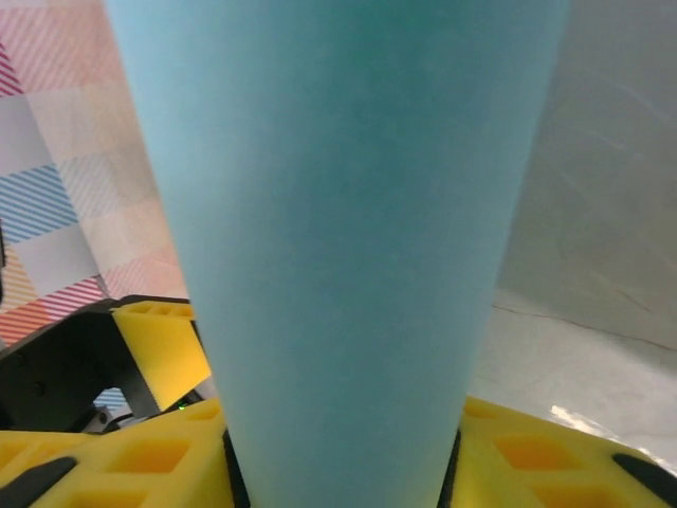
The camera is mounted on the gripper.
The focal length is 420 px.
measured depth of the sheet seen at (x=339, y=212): 4 centimetres
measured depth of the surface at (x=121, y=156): 29 centimetres
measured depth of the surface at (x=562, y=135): 8 centimetres
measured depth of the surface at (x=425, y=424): 6 centimetres
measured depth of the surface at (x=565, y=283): 10 centimetres
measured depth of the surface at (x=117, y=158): 30 centimetres
